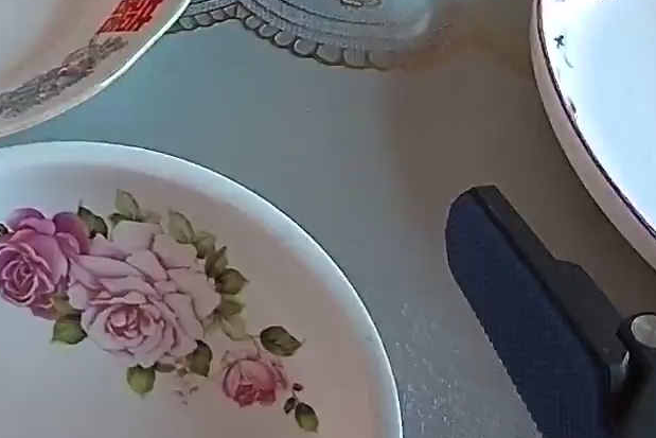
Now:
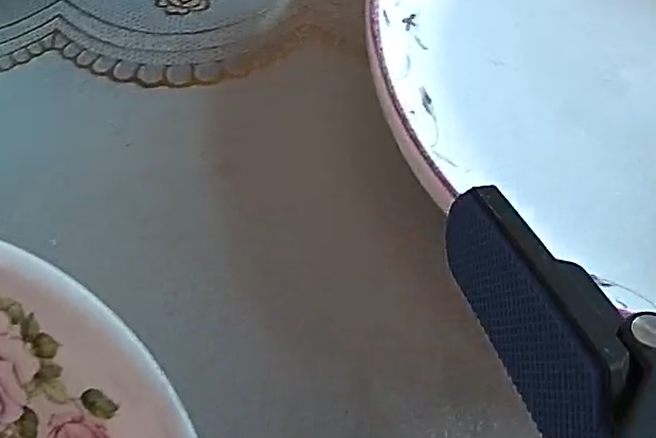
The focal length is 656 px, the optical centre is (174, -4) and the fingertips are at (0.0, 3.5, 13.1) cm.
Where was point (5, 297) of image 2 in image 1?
[199, 229]
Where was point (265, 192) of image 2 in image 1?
[433, 171]
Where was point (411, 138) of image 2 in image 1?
[581, 143]
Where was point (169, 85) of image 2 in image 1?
[345, 65]
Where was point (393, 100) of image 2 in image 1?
[562, 105]
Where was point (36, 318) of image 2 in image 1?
[227, 253]
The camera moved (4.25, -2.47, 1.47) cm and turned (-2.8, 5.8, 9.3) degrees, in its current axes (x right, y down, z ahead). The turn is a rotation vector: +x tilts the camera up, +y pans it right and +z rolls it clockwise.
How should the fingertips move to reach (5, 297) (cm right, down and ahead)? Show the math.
Match in image 1: (199, 229)
Lens distortion: too large to triangulate
Depth by eye ~ 15.0 cm
Right of the camera ~ -4.3 cm
Down from the camera ~ 7.6 cm
From the fingertips = (right, down, depth) - fingertips = (-4.3, 7.6, 15.0) - (0.0, 3.5, 13.1) = (-4.3, 4.1, 1.9) cm
Between the fingers? no
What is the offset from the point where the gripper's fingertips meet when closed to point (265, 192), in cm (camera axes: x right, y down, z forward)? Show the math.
Match in image 1: (433, 171)
Lens distortion: too large to triangulate
Depth by eye ~ 18.8 cm
Right of the camera ~ 2.7 cm
Down from the camera ~ 5.8 cm
From the fingertips = (right, down, depth) - fingertips = (2.7, 5.8, 18.8) - (0.0, 3.5, 13.1) = (2.7, 2.3, 5.7) cm
Between the fingers? no
